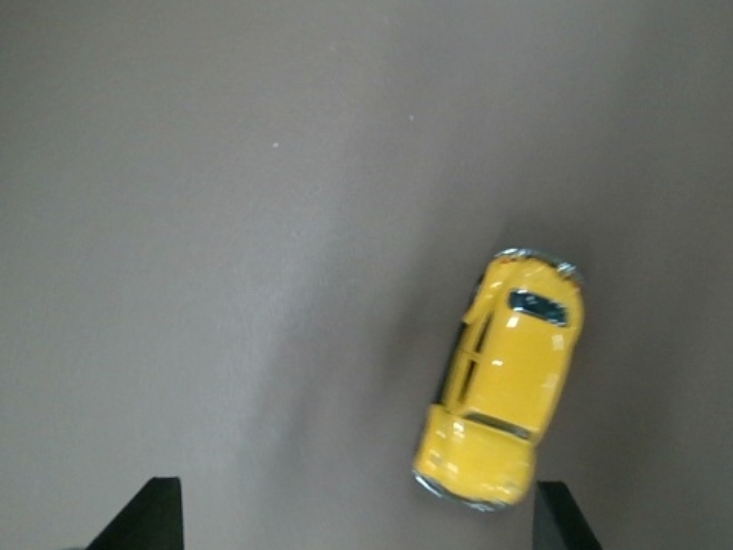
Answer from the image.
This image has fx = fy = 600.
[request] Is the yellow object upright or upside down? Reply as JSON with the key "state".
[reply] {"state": "upright"}
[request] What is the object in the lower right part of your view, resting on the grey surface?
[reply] It is a toy car.
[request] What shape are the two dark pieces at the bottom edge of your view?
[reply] Angular, tapered wedges
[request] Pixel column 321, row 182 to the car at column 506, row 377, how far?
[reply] 117 mm
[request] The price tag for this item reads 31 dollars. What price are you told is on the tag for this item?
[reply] The price on the tag is 31 dollars.
